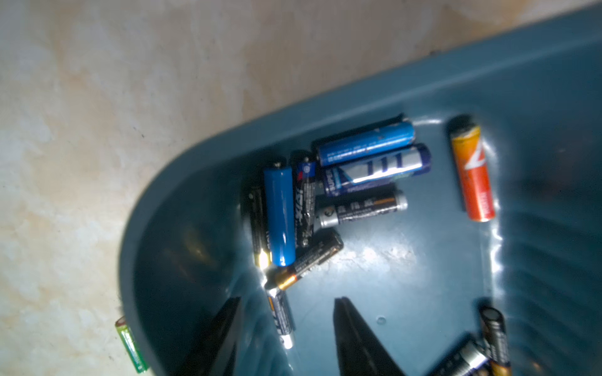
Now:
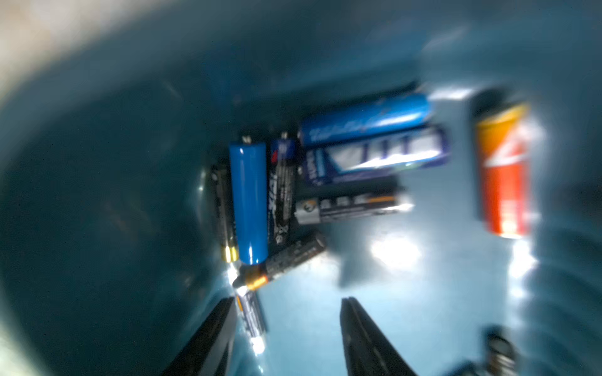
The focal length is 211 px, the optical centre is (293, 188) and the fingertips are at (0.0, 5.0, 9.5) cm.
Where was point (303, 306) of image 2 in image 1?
[325, 301]
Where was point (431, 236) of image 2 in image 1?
[425, 227]
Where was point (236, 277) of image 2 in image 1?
[267, 280]
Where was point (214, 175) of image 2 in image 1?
[251, 195]
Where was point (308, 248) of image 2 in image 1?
[329, 246]
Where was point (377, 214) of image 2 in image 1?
[382, 213]
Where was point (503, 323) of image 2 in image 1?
[489, 295]
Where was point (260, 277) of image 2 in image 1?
[289, 277]
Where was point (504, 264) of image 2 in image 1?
[482, 245]
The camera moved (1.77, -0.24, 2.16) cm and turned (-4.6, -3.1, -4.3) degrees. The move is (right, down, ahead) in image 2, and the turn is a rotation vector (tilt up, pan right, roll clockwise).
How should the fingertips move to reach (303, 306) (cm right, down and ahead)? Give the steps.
In image 1: (325, 301)
Lens distortion: small
Corrected for the turn = (325, 301) rotated by (4.6, 3.1, 4.3) degrees = (328, 283)
Shift in x = 328 - 303 = 25 px
Pixels from centre = 328 - 293 = 35 px
Depth = (focal length * move right - pixels from centre * move ahead) / shift = (211 * 1.77 - 35 * 2.16) / 25 = (373.47 - 75.6) / 25 = 297.87 / 25 = 11.9 cm
Right of the camera ~ 0.6 cm
Down from the camera ~ 6.2 cm
Offset = (right, down, depth) - fingertips = (0.6, 6.2, 11.9) - (0.0, 5.0, 9.5) = (0.6, 1.2, 2.4) cm
Between the fingers? no
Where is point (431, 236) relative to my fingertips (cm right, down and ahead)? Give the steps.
In image 1: (425, 227)
Lens distortion: small
Corrected for the turn = (425, 227) rotated by (4.6, 3.1, 4.3) degrees = (437, 221)
Shift in y = 221 - 236 = -15 px
Pixels from centre = 221 - 188 = 33 px
Depth = (focal length * move down - pixels from centre * move ahead) / shift = (211 * (-0.24) - 33 * 2.16) / (-15) = (-50.64 - 71.28) / (-15) = -121.92 / (-15) = 8.1 cm
Right of the camera ~ 5.4 cm
Down from the camera ~ 1.7 cm
Offset = (right, down, depth) - fingertips = (5.4, 1.7, 8.1) - (0.0, 5.0, 9.5) = (5.4, -3.3, -1.4) cm
Between the fingers? no
